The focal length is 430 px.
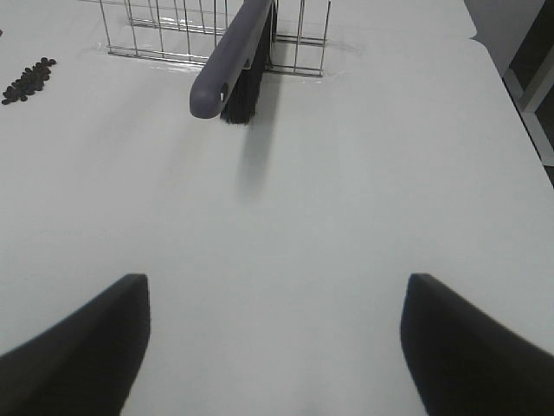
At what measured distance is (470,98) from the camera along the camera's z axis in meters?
0.59

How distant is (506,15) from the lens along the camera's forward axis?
3.439 feet

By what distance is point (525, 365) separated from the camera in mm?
76

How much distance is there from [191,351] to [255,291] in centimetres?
7.2

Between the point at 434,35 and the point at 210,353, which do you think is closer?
the point at 210,353

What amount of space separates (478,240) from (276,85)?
1.029 feet

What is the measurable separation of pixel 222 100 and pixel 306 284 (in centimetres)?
17.6

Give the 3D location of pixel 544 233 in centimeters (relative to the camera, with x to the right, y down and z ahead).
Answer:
(27.1, 4.1, 44.3)

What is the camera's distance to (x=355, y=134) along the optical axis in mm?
525

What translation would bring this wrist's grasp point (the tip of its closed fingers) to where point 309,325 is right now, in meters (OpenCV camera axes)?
(0.027, 0.079, 0.241)

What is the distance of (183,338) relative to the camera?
0.35 meters

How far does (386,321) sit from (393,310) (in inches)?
0.49

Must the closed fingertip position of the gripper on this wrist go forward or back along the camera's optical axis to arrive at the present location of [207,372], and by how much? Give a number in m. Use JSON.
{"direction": "forward", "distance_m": 0.211}

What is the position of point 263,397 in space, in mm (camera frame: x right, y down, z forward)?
(-10, 151, 322)

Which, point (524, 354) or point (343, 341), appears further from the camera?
point (343, 341)

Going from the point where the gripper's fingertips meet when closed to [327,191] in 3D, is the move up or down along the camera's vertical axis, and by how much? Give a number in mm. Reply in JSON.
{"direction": "up", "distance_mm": 33}

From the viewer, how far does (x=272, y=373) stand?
334 mm

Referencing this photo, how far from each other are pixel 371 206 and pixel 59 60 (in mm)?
454

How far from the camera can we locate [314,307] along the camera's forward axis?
372 mm

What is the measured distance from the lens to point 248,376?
0.33 m

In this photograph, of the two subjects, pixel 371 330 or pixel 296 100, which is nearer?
pixel 371 330

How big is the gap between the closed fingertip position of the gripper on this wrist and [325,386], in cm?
24.2

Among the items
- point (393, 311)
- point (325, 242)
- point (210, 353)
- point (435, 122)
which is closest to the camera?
point (210, 353)

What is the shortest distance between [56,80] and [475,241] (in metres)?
0.53

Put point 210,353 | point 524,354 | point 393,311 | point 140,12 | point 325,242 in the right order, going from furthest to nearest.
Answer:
point 140,12 → point 325,242 → point 393,311 → point 210,353 → point 524,354

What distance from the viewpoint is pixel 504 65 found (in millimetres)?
1129

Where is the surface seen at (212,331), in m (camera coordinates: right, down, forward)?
(-0.052, 0.112, 0.353)
